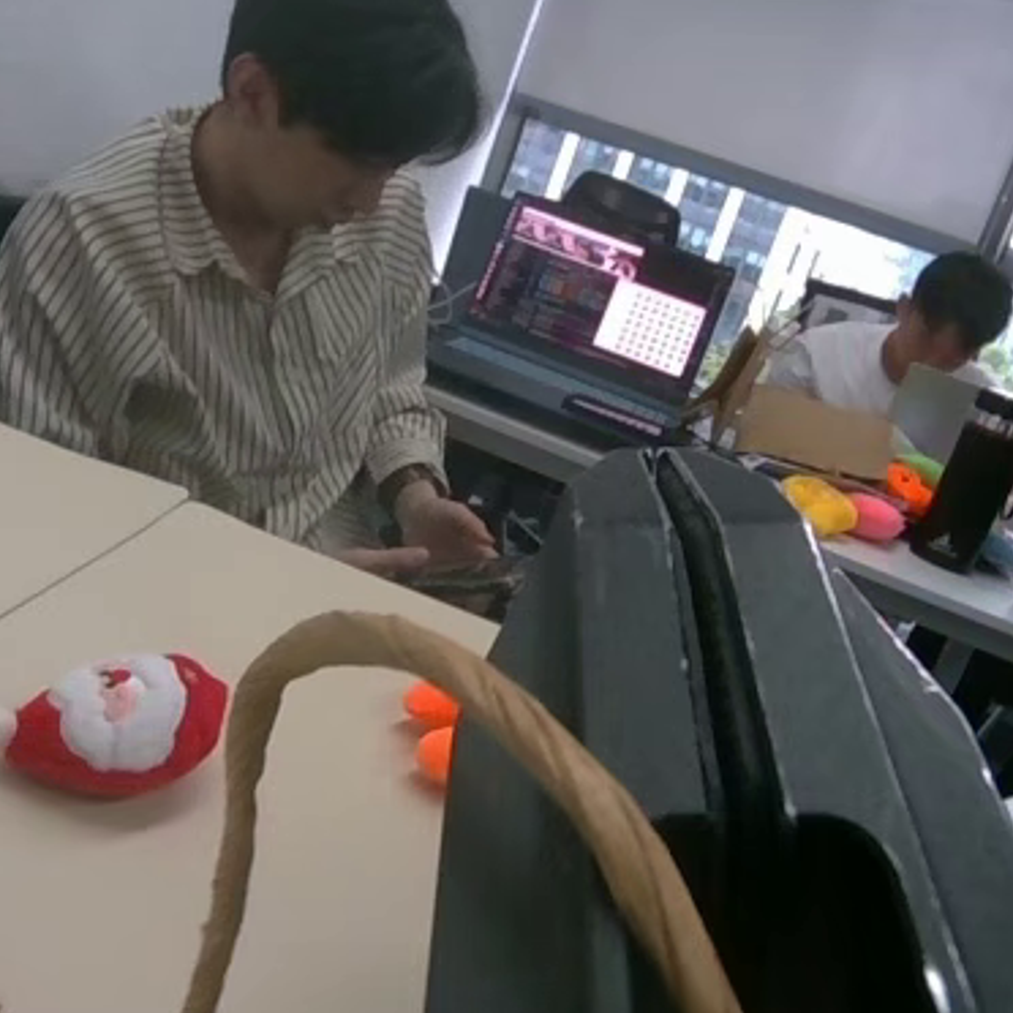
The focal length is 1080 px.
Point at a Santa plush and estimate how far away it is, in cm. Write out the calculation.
Location: (123, 725)
Endpoints: (85, 669), (146, 790)
Span in the image = √((146 - 85)² + (790 - 669)²) = 136 px
Physical span ≈ 5.4 cm
Distance from the camera = focal length · physical span / span in the image = 1080 · 5.4 / 136 = 42.9 cm
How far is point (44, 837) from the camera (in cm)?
38.7
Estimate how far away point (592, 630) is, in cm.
6.8
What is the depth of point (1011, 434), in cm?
145.1
